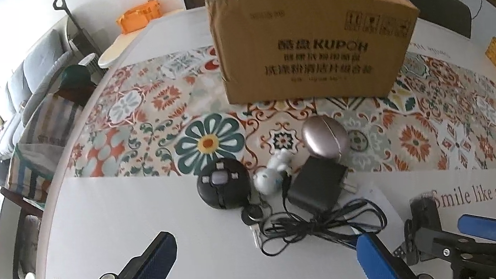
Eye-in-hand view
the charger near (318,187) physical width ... 4.4 cm
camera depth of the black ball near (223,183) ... 20.8 cm
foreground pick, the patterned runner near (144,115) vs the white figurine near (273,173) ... The white figurine
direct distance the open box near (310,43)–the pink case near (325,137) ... 10.2 cm
